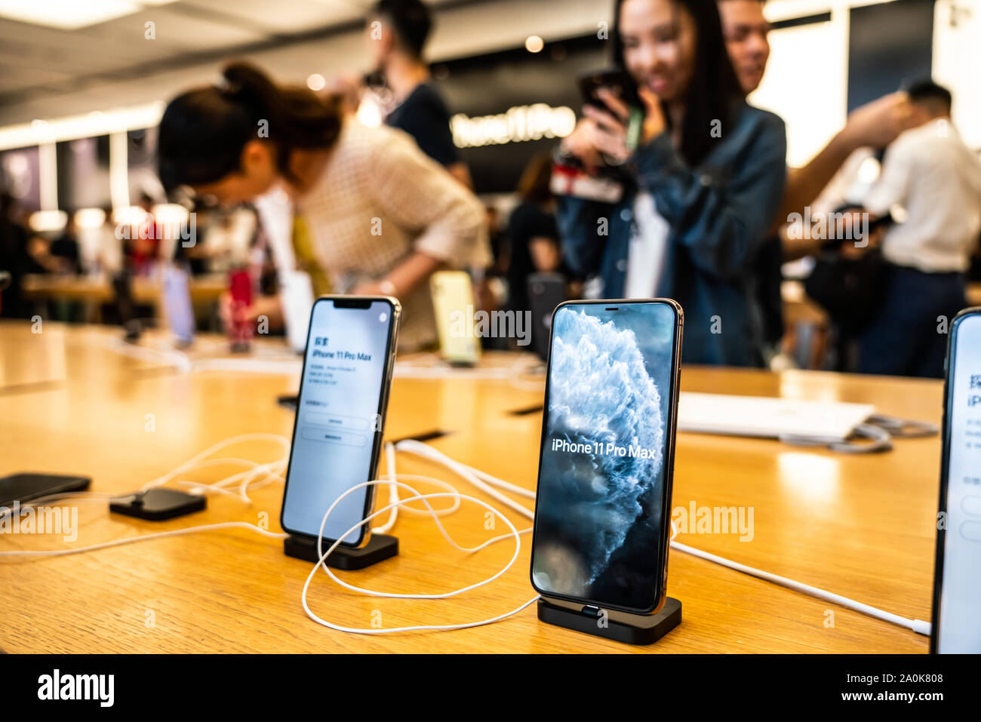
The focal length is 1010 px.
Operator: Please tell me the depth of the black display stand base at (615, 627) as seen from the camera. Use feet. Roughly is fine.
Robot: 2
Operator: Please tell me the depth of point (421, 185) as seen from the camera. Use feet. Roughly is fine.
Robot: 5
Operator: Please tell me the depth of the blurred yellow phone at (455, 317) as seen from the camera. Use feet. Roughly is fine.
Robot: 5
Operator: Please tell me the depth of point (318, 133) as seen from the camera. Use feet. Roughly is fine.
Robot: 5
